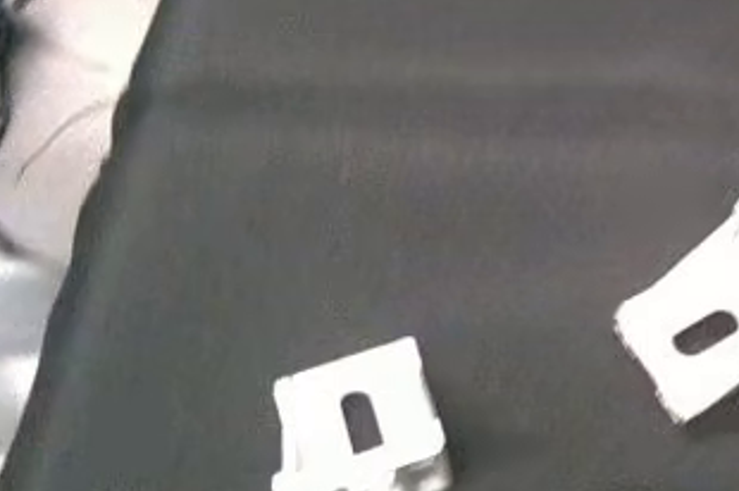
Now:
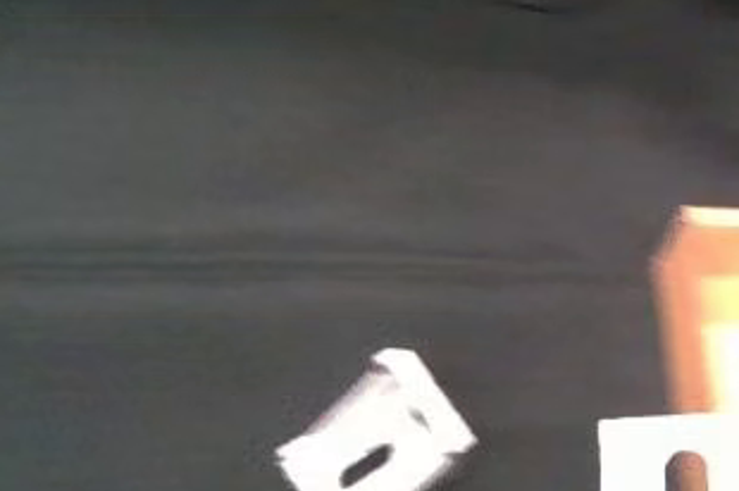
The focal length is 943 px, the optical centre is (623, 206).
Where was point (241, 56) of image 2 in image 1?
out of view
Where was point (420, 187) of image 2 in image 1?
out of view
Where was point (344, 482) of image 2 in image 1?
[681, 349]
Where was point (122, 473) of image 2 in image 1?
[448, 324]
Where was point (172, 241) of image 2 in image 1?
[488, 86]
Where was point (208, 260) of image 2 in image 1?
[526, 107]
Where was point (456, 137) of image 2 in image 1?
out of view
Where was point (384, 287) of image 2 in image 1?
[715, 142]
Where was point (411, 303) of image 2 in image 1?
out of view
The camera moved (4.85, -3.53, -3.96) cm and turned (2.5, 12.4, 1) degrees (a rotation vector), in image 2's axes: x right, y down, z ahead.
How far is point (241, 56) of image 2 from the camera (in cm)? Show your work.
In image 1: out of view, so can't triangulate
Estimated depth ~ 35.7 cm
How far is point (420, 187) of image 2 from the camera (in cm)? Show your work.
In image 1: out of view, so can't triangulate
Estimated depth ~ 35.1 cm
